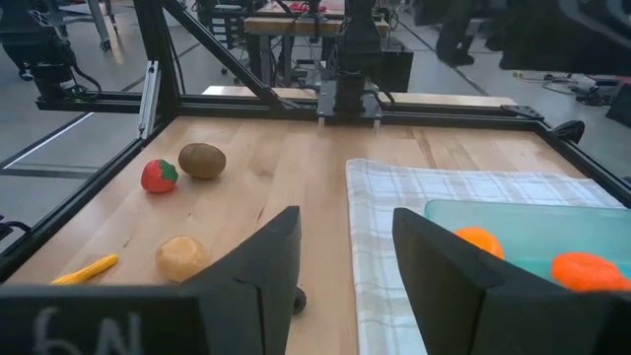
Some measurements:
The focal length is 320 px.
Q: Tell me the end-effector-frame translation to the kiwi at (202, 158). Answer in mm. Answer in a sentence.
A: Using the gripper's own axes, the move from the fingertips to the kiwi at (202, 158) is 165 mm to the left, 77 mm down and 322 mm forward.
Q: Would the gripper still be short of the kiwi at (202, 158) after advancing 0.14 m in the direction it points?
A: Yes
